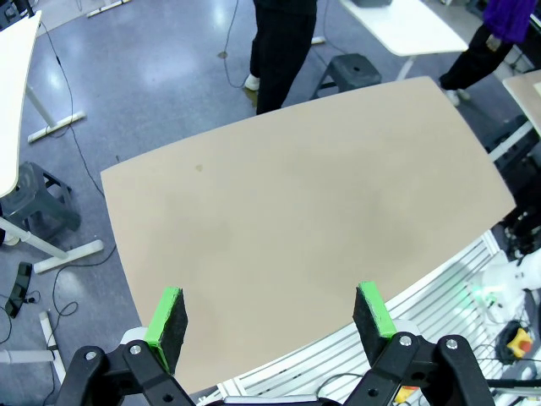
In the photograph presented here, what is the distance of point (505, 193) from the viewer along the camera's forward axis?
850 millimetres

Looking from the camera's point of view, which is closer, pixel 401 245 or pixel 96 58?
pixel 401 245

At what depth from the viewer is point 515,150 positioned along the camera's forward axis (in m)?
1.841

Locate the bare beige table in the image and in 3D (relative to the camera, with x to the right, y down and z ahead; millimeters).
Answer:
(296, 211), at (65, 3, 749)

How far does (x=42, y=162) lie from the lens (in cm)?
168.0

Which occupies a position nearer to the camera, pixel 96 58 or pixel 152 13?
pixel 96 58

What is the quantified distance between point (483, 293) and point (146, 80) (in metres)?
2.343

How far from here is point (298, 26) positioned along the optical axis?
1041 mm

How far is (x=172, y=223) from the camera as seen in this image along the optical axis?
708 mm

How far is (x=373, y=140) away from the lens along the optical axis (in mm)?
854

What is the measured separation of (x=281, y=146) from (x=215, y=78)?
4.970ft

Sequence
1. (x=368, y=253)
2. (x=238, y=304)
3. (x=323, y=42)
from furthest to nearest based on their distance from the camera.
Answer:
(x=323, y=42)
(x=368, y=253)
(x=238, y=304)

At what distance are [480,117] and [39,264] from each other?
3.519 m

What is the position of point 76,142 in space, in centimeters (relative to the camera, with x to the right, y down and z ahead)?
(-130.7, -45.5, 176.0)

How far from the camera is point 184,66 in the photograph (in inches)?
81.51

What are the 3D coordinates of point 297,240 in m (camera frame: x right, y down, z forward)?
(0.065, 0.073, 0.721)

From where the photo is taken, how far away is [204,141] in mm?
800

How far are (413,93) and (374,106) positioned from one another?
0.675 feet
